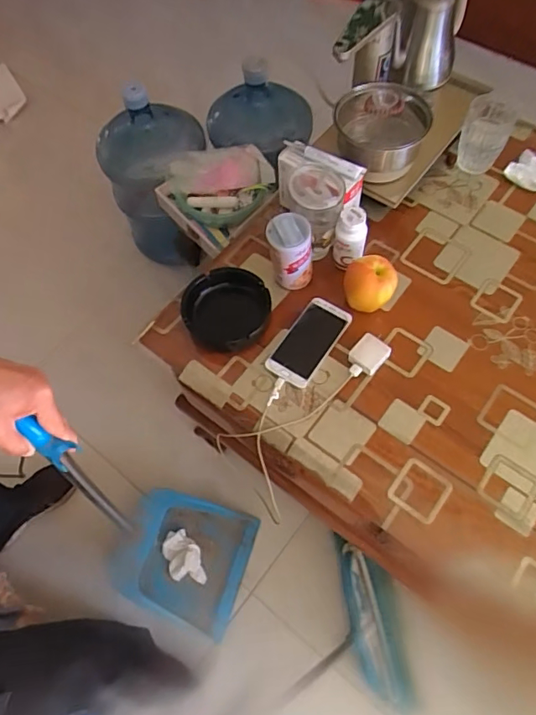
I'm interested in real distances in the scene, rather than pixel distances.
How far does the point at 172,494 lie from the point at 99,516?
21.9 cm

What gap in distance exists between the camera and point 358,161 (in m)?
0.804

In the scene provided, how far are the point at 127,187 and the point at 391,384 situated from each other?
0.822 metres

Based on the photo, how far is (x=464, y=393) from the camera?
2.404 feet

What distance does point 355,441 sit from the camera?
71.3 centimetres

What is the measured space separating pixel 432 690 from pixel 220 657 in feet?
1.317

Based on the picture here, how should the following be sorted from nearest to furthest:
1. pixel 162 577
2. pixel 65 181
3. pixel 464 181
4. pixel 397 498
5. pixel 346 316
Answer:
pixel 397 498
pixel 346 316
pixel 464 181
pixel 162 577
pixel 65 181

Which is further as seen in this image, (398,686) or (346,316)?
(398,686)

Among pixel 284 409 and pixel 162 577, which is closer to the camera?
pixel 284 409

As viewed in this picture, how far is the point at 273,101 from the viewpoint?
1.141 m

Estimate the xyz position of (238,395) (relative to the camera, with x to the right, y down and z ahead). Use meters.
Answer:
(-0.043, 0.056, 0.756)

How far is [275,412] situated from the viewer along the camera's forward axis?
73.8 cm

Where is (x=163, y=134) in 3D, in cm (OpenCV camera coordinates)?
(-24.5, -52.2, 119.4)

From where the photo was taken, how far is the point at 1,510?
916 mm

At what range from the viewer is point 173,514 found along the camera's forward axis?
1100mm

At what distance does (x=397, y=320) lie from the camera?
79.2cm

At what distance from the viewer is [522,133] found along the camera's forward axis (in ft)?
2.983

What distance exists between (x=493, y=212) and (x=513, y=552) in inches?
21.67

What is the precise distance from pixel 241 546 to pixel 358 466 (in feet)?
1.658

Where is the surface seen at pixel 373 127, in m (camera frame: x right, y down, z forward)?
(0.175, -0.382, 0.831)

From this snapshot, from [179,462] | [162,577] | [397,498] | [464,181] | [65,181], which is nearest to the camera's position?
[397,498]

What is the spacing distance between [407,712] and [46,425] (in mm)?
882

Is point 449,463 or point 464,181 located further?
point 464,181
